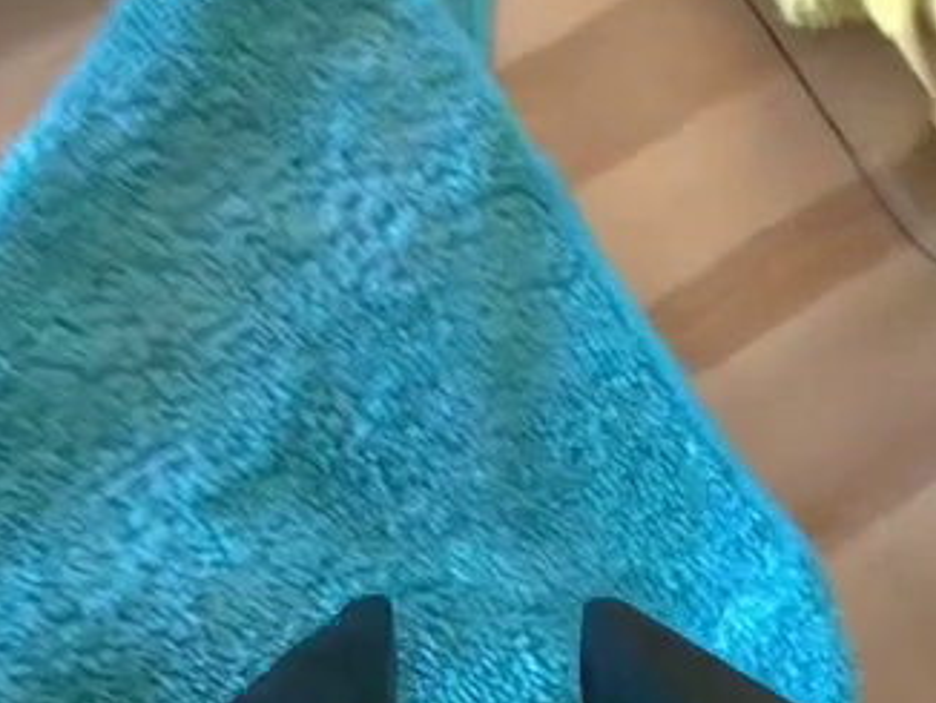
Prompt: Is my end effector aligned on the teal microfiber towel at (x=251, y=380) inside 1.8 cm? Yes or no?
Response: No

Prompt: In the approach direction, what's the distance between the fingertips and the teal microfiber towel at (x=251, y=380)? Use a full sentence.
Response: In the gripper's forward direction, the gap from the tips to the teal microfiber towel at (x=251, y=380) measures 5.7 cm.

